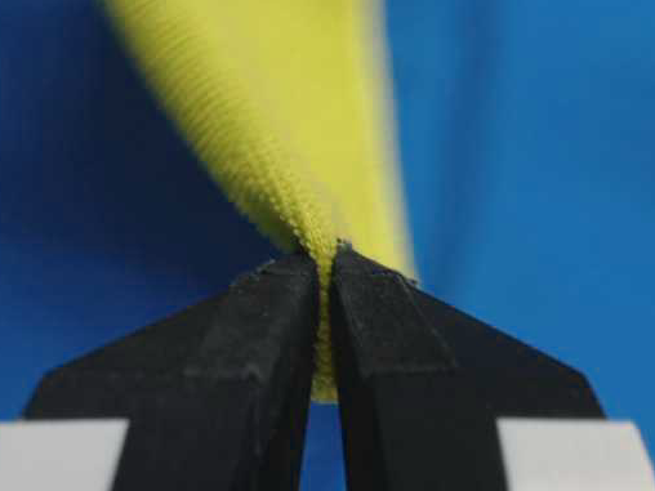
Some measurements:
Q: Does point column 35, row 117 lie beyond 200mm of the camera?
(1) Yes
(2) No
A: (1)
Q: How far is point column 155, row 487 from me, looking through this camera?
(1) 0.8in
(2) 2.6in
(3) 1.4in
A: (2)
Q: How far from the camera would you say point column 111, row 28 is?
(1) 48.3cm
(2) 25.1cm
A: (2)
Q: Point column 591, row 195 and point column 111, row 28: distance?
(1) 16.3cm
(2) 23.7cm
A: (1)
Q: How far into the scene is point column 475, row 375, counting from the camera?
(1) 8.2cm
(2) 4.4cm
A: (1)
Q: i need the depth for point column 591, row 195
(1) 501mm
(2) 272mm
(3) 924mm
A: (2)
